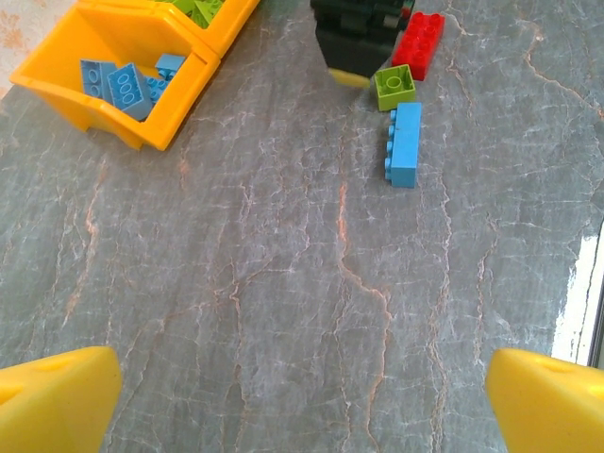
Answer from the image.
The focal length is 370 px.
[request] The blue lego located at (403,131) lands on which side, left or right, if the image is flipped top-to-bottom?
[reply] Right
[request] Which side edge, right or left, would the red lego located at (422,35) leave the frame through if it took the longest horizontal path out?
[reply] Left
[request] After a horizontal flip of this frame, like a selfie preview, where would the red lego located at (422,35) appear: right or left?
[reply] Left
